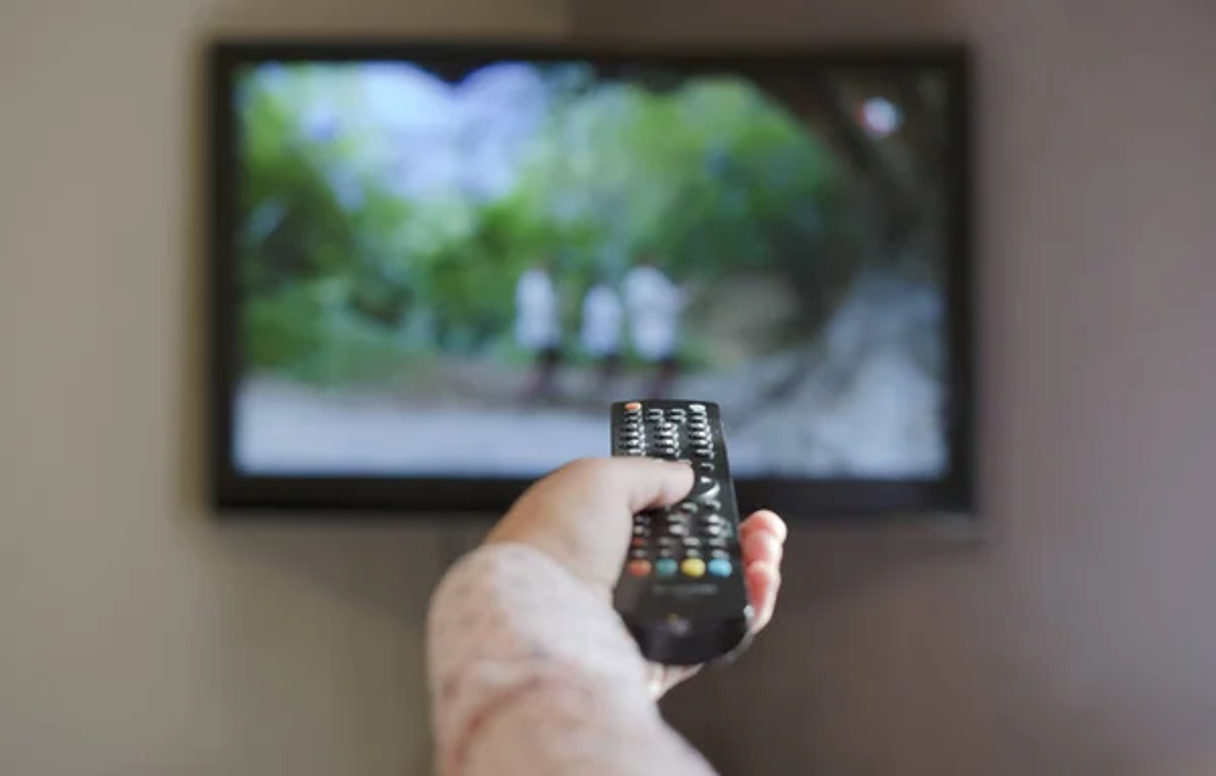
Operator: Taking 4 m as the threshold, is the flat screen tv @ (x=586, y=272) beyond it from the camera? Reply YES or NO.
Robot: NO
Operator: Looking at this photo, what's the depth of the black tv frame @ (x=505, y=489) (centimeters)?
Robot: 191.0 cm
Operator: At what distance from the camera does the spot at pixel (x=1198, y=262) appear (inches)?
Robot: 73.0 in
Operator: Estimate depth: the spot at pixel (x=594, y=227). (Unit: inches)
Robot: 75.5 in
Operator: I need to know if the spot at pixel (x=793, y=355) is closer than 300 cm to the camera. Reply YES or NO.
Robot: YES
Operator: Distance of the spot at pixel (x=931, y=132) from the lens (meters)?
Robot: 1.890 m
